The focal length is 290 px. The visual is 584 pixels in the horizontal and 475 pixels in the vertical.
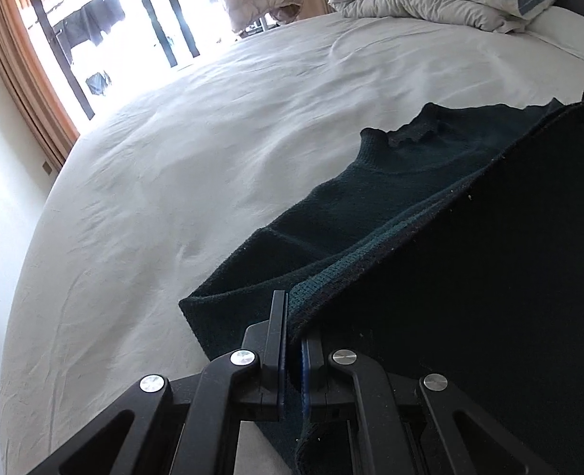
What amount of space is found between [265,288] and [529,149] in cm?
22.4

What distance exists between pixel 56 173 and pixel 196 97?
168.2cm

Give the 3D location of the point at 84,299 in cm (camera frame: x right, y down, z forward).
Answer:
(-20.6, 6.4, 23.3)

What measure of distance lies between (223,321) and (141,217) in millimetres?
196

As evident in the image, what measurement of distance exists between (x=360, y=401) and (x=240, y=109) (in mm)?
471

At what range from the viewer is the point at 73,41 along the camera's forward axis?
139.3 cm

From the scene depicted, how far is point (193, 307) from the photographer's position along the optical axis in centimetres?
18.5

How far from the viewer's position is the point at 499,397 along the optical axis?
0.103 m

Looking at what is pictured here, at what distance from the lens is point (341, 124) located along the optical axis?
0.335m

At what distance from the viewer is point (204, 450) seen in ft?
0.147

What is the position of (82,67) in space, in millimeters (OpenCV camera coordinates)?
(-1672, -1313, 1586)

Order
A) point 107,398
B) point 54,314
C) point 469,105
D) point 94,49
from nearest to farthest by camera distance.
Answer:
point 107,398, point 54,314, point 469,105, point 94,49

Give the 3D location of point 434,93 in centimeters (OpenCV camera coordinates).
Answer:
(20.4, -20.4, 34.6)

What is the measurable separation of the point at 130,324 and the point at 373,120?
335 millimetres

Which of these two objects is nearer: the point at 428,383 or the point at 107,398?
the point at 428,383

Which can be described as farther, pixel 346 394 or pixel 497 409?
pixel 497 409

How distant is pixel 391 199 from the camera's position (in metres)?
0.219

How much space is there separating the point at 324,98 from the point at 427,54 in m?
0.292

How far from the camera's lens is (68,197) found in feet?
1.326

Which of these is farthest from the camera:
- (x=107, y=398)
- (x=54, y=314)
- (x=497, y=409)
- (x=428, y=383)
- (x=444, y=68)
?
(x=444, y=68)

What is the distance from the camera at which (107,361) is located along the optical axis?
0.185m

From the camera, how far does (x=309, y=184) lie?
272 mm

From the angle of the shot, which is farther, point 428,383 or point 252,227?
point 252,227
